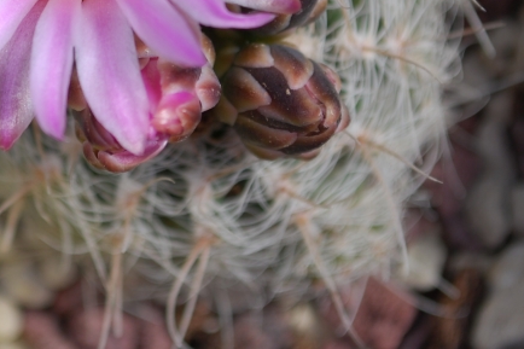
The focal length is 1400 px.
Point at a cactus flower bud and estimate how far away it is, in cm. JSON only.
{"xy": [166, 114], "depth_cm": 11.5}
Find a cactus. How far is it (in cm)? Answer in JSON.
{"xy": [355, 39], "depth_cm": 13.9}
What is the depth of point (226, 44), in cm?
12.9
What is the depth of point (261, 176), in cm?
14.0
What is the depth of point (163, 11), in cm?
11.0
